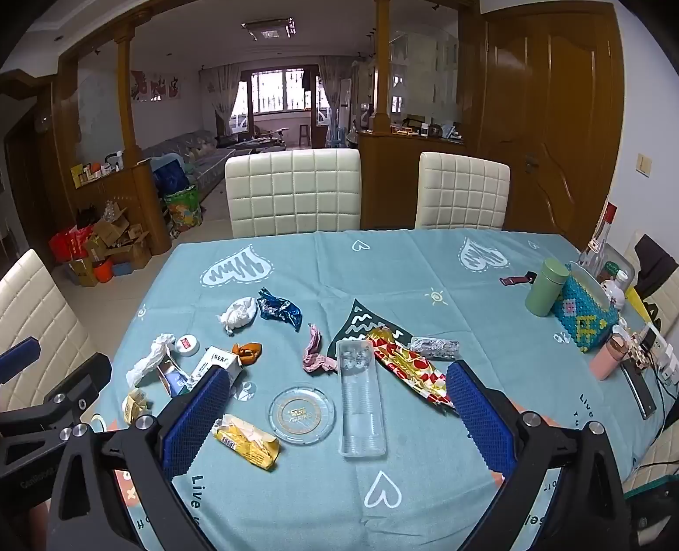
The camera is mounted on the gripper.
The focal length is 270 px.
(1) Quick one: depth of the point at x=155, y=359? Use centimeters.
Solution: About 32.0 cm.
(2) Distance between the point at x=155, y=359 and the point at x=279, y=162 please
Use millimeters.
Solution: Around 595 mm, point to point.
